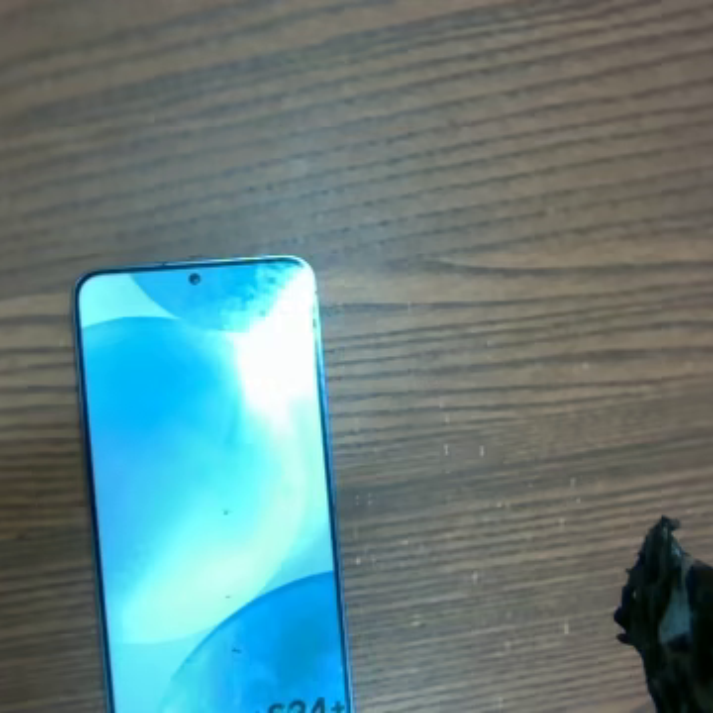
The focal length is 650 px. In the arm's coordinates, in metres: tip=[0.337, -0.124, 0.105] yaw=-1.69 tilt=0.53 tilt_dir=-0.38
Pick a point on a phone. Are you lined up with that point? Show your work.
Phone: pixel (212, 498)
Spot straight below the gripper: (227, 481)
Offset right in the image ≈ -0.004 m
Offset up in the image ≈ -0.006 m
Image right, in the arm's axes = (cos(yaw), sin(yaw)) = (cos(-1.69), sin(-1.69)) = (-0.119, -0.993)
Image up, in the arm's axes = (-sin(yaw), cos(yaw)) = (0.993, -0.119)
Move = offset right × image right + offset up × image up = -0.004 × (-0.119, -0.993) + (-0.006) × (0.993, -0.119) = (-0.005, 0.005) m
New position = tip + move = (0.337, -0.124) + (-0.005, 0.005) = (0.332, -0.119) m
Distance to move = √((-0.005)² + 0.005²) = 0.007 m
Lined up (within 0.02 m)? 0.007 < 0.02, so yes
